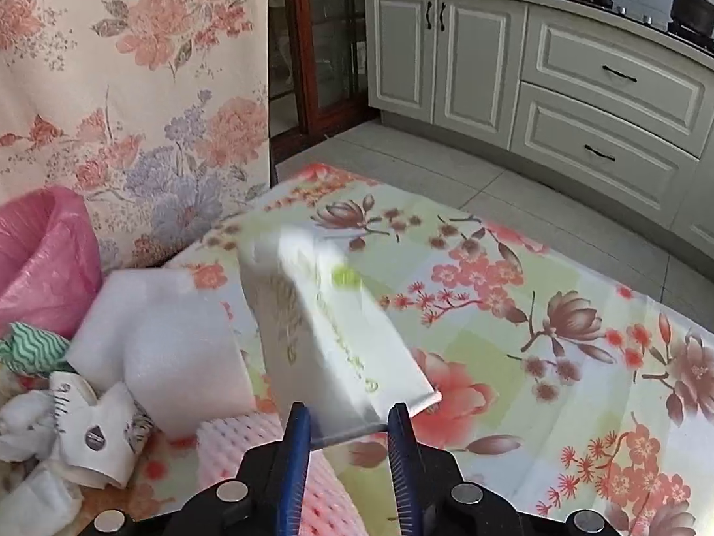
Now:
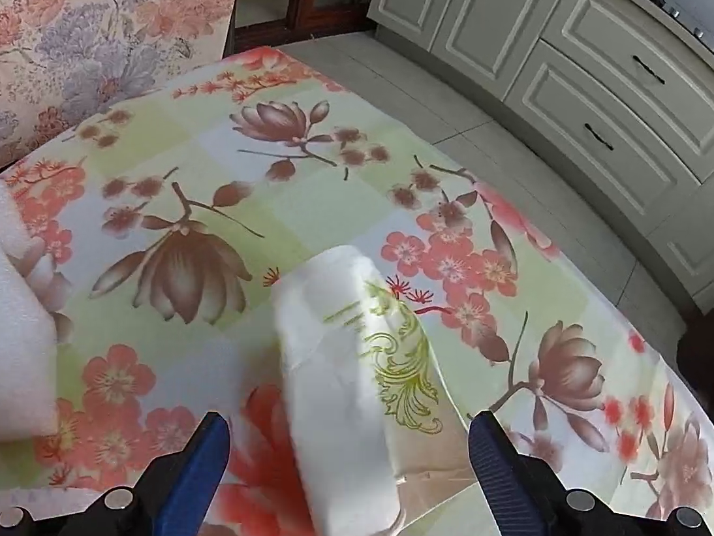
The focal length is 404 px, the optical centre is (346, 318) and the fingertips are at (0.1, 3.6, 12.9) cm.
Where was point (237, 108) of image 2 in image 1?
[313, 211]
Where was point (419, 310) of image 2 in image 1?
[462, 304]
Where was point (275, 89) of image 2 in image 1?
[333, 193]
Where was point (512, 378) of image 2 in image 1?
[532, 330]
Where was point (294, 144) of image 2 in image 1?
[359, 227]
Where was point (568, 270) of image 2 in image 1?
[558, 259]
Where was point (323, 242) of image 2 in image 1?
[395, 281]
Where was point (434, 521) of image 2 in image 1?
[502, 417]
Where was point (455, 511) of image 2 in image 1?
[515, 410]
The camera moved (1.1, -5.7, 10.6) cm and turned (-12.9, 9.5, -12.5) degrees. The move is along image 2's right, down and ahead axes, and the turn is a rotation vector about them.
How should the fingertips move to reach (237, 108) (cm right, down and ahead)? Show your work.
In image 1: (313, 211)
Lens distortion: too large to triangulate
Depth by eye ≈ 22.5 cm
Right of the camera ≈ -6.9 cm
Down from the camera ≈ -13.4 cm
Offset = (right, down, depth) - fingertips = (-6.9, -13.4, 22.5) - (0.1, 3.6, 12.9) = (-7.0, -17.0, 9.6) cm
Would closing now pinch that exact spot? no
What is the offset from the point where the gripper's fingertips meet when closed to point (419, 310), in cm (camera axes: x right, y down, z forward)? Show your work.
In image 1: (462, 304)
Lens distortion: small
With the camera's turn undone = (462, 304) rotated by (12.9, -9.5, 12.5) degrees = (405, 232)
Disparity in y = 232 - 310 = -78 px
Pixels from centre = 232 - 318 = -86 px
Depth = (focal length * move down - pixels from centre * move ahead) / disparity = (404 * (-5.7) - (-86) * 10.6) / (-78) = (-2302.8 - (-911.6)) / (-78) = -1391.2 / (-78) = 17.8 cm
Right of the camera = (x - centre x) * depth / focal length = (419 - 346) * 17.8 / 404 = 3.2 cm
Down from the camera = (y - centre y) * depth / focal length = (310 - 318) * 17.8 / 404 = -0.4 cm
Offset = (right, down, depth) - fingertips = (3.2, -0.4, 17.8) - (0.1, 3.6, 12.9) = (3.1, -4.0, 4.9) cm
Would closing now pinch that exact spot? no
